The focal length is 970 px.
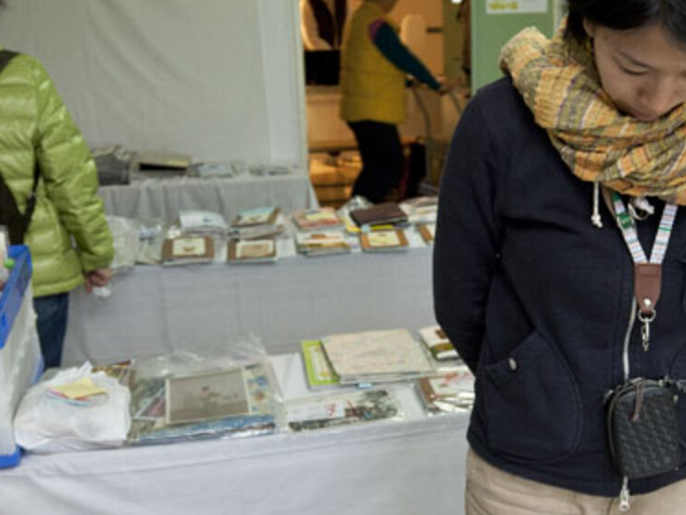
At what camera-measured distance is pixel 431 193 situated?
612 centimetres

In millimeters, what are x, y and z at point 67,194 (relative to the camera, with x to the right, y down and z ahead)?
(-656, -148, 2465)

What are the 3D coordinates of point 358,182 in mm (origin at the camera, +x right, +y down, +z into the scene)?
(98, -427, 5666)

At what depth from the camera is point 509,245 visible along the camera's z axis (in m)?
1.21

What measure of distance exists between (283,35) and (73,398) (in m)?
3.51

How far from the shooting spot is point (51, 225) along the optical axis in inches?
98.3

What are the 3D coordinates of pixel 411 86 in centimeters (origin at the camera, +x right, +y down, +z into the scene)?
(48, -117, 677)

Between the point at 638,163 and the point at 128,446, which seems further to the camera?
the point at 128,446

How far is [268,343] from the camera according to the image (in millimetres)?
3228

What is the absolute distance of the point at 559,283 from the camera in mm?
1163

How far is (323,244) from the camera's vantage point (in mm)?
3229

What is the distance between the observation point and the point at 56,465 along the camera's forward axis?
6.17 ft

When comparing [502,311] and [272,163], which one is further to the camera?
[272,163]

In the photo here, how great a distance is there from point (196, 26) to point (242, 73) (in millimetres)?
311

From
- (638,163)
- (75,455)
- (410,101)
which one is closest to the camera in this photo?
(638,163)

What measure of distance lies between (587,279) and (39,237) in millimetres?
1687

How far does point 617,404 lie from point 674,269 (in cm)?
18

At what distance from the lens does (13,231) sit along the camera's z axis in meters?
2.39

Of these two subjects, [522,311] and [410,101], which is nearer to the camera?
[522,311]

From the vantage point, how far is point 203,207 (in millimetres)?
4360

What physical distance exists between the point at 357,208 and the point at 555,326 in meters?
2.48

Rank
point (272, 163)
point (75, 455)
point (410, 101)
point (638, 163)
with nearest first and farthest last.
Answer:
point (638, 163) < point (75, 455) < point (272, 163) < point (410, 101)

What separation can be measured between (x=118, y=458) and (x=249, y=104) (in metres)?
3.47
